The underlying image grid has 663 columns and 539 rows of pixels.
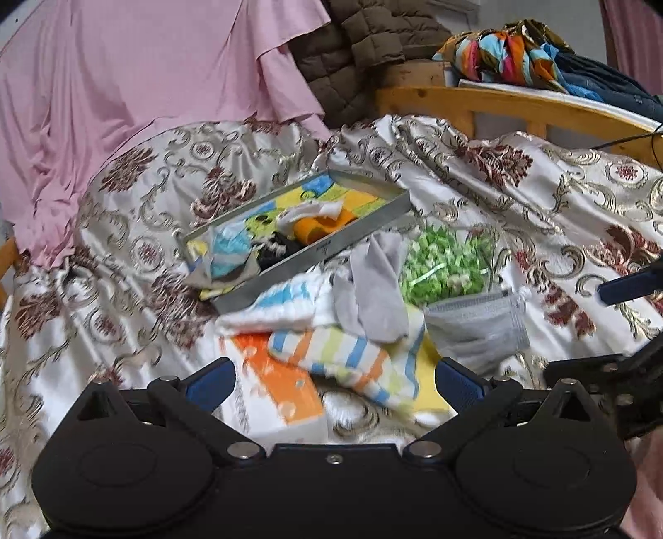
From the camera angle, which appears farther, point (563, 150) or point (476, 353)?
point (563, 150)

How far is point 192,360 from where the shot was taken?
11.95 inches

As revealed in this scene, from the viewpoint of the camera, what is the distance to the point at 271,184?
651mm

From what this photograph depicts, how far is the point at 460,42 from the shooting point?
536mm

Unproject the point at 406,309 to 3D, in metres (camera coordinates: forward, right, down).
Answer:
(0.279, 0.065, 0.021)

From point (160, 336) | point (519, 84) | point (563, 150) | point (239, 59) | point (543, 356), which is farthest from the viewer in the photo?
point (239, 59)

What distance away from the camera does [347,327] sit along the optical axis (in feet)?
0.889

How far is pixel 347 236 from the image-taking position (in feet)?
1.435

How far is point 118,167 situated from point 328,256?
60.1 centimetres

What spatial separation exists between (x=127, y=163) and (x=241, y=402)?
2.238 ft

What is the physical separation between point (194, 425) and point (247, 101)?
1.097 meters

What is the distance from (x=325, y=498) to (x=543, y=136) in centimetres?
69.1

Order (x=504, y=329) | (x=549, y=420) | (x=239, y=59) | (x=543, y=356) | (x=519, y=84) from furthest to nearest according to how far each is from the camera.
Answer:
(x=239, y=59), (x=519, y=84), (x=543, y=356), (x=504, y=329), (x=549, y=420)

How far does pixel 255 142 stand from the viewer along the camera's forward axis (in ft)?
2.149

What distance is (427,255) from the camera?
33.8 centimetres

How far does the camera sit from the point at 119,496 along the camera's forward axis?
1.32 inches

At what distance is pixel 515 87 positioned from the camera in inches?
18.78

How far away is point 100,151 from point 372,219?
939mm

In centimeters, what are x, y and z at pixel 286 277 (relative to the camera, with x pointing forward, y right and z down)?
(40.8, -6.5, -1.1)

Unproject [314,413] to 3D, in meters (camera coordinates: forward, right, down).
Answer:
(0.213, -0.015, 0.093)

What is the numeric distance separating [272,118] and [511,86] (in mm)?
657

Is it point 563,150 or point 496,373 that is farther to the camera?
point 563,150

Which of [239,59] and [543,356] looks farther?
[239,59]
